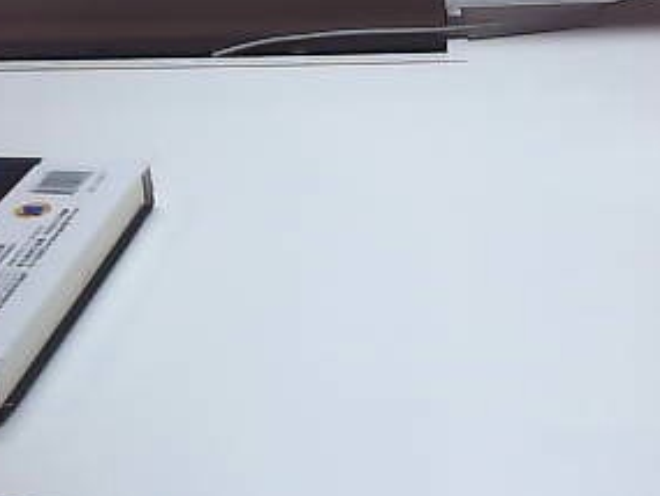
> Say whether the spot at <330, 161> sits closer to the lens than the spot at <355, 450> does.
nope
> How far is the spot at <165, 40> from where the picture was taken?
75.7 cm
> camera to the spot at <327, 494> longer than camera to the spot at <464, 119>?
nope
> please estimate depth for the spot at <96, 110>
63.8 cm
> What is the distance between the camera and the spot at <612, 395>?
36.3 cm
> What is the distance between the spot at <612, 395> and the spot at <330, 161>, measured point to point?
23.5 cm
